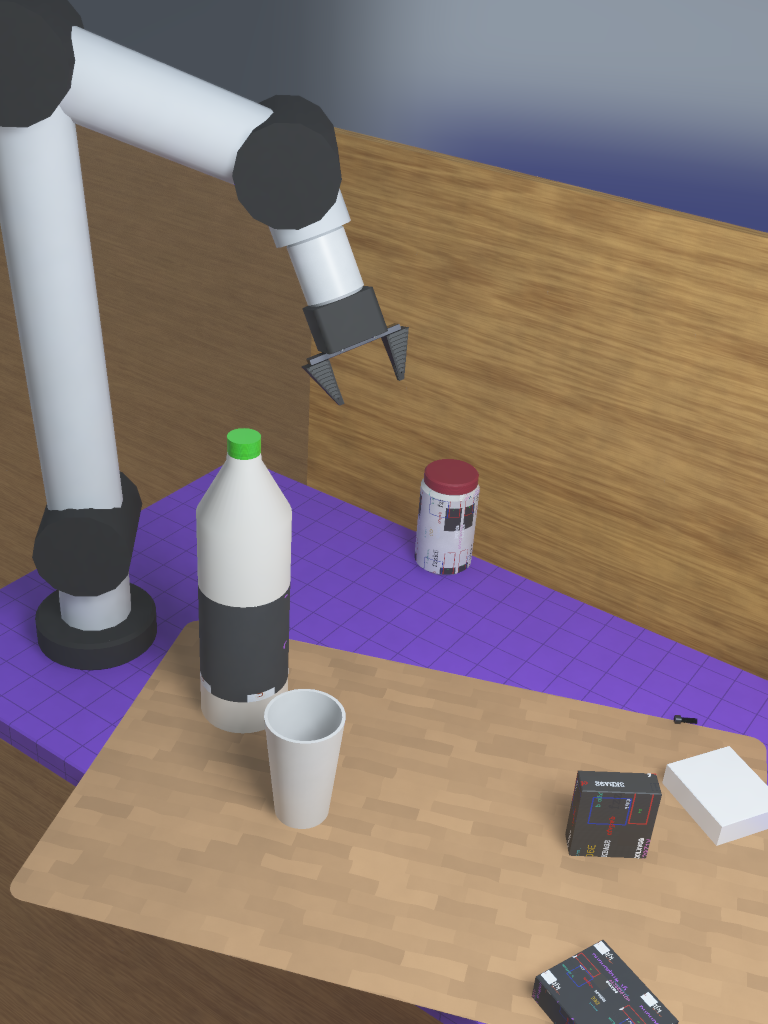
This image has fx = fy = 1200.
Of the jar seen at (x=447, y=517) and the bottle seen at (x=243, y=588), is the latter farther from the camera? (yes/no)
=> no
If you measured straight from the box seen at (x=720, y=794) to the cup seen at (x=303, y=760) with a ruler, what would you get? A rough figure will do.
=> The Euclidean distance from the box seen at (x=720, y=794) to the cup seen at (x=303, y=760) measures 40 cm.
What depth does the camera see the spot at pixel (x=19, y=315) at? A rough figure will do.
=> The picture puts the spot at pixel (x=19, y=315) at a depth of 108 cm.
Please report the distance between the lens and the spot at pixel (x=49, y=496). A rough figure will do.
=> Looking through the camera, the spot at pixel (x=49, y=496) is about 118 cm away.
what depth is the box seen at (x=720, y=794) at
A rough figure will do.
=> The z-distance from the camera to the box seen at (x=720, y=794) is 112 cm.
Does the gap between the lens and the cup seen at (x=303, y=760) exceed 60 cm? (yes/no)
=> yes
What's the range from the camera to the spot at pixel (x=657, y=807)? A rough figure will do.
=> From the look of it, the spot at pixel (x=657, y=807) is 105 cm from the camera.
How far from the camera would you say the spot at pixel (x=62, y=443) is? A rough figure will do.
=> The spot at pixel (x=62, y=443) is at a depth of 114 cm.
